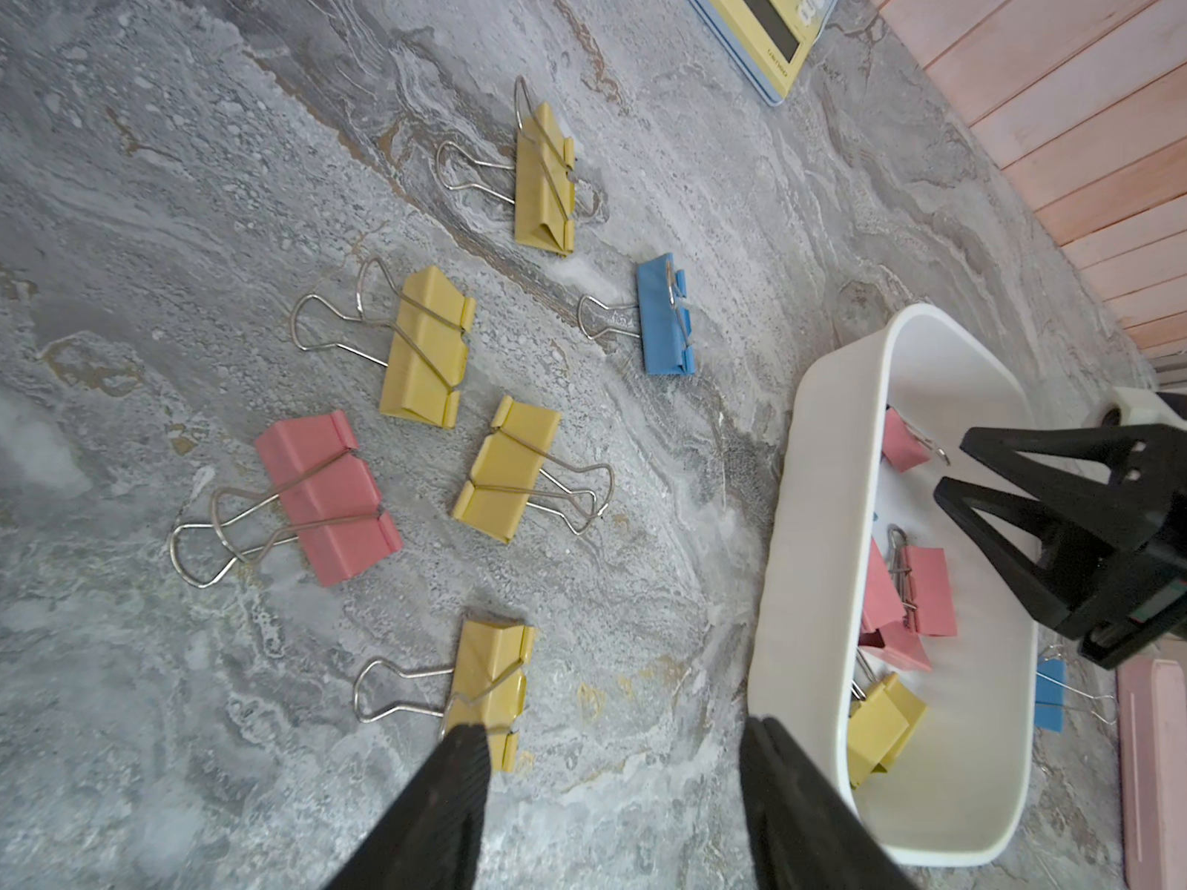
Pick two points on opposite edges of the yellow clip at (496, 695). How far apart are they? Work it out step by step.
Physical size ≈ 2.9 cm
Endpoints: (451, 688), (524, 700)
Size in pixels = √((524 − 451)² + (700 − 688)²) = 74 px
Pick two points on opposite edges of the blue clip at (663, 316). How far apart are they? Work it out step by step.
Physical size ≈ 5.2 cm
Endpoints: (657, 258), (670, 373)
Size in pixels = √((670 − 657)² + (373 − 258)²) = 116 px
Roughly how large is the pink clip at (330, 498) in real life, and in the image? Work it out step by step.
Physical size ≈ 4.9 cm
Endpoints: (295, 419), (363, 570)
Size in pixels = √((363 − 295)² + (570 − 419)²) = 166 px
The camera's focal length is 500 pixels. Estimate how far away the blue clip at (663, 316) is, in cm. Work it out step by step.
Depth = focal length × physical size ÷ size in pixels = 500 × 5.2 ÷ 116 = 22.4 cm
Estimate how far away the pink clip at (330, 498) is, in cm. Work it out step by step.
Depth = focal length × physical size ÷ size in pixels = 500 × 4.9 ÷ 166 = 14.8 cm
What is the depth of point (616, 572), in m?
0.23
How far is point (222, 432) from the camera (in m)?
0.16
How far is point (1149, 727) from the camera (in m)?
0.46
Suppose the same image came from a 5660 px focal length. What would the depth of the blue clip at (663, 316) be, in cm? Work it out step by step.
Depth = focal length × physical size ÷ size in pixels = 5660 × 5.2 ÷ 116 = 253.7 cm
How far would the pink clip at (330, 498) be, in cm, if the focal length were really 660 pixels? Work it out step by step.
Depth = focal length × physical size ÷ size in pixels = 660 × 4.9 ÷ 166 = 19.5 cm
